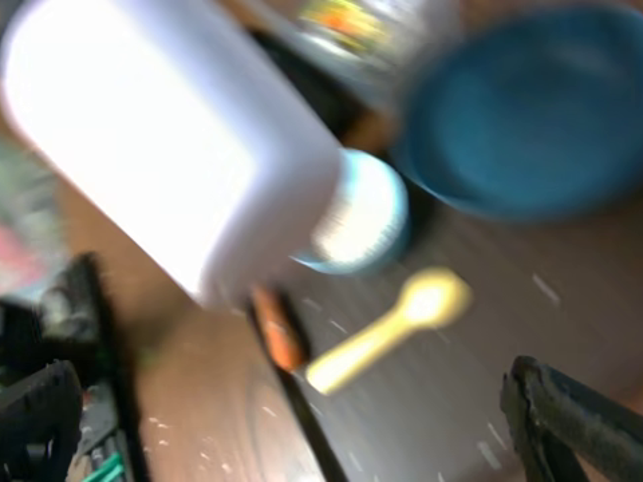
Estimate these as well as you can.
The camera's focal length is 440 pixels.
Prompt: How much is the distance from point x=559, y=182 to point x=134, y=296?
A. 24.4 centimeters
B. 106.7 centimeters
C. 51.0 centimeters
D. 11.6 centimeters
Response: C.

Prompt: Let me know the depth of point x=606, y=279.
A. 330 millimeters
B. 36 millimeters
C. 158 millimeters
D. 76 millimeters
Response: A.

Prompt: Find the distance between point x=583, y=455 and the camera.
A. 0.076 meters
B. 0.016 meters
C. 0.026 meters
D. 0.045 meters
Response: A.

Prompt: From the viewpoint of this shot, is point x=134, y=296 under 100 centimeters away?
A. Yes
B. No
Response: A.

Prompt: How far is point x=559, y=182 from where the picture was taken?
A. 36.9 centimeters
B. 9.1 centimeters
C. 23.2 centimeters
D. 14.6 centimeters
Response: A.

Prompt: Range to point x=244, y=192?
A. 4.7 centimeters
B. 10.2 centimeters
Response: B.

